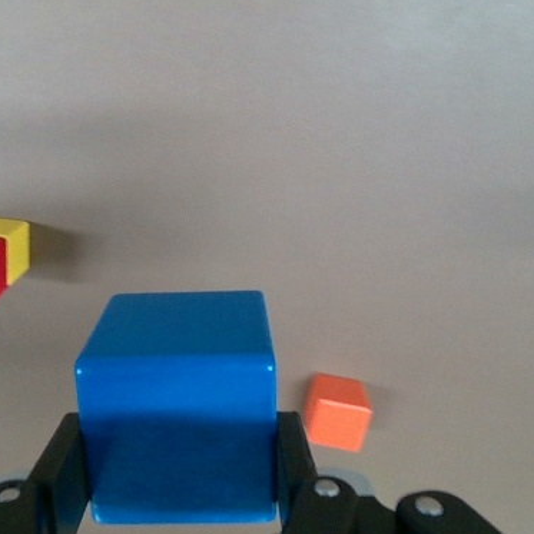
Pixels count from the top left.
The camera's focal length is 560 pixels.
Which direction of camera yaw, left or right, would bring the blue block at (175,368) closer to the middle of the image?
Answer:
Left.
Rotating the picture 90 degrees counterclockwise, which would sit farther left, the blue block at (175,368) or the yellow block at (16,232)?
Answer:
The yellow block.
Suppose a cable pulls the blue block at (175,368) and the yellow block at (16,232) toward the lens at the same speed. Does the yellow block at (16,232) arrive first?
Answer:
No.
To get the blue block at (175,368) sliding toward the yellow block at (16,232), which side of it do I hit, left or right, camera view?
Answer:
Right.
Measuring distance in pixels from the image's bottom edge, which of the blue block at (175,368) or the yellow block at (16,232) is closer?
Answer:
The blue block.
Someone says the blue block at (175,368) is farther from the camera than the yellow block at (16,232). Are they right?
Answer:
No.
